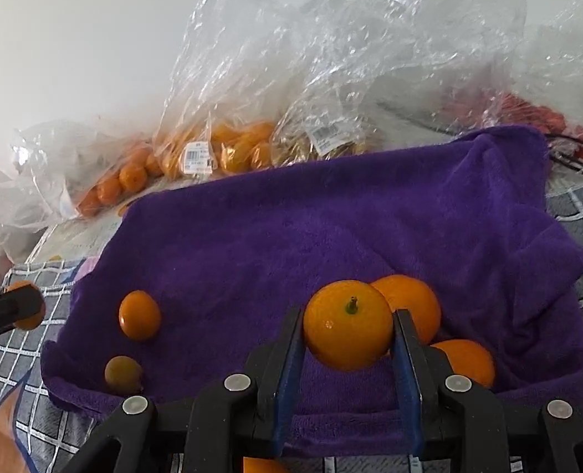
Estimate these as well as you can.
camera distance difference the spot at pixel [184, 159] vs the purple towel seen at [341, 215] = 5 inches
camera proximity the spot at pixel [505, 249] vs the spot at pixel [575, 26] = the spot at pixel [505, 249]
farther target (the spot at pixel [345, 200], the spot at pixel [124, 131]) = the spot at pixel [124, 131]
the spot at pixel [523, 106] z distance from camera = 10 inches
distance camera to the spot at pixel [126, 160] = 17 inches
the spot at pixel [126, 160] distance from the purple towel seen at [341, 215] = 13 inches
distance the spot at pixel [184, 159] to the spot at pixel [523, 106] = 15 inches
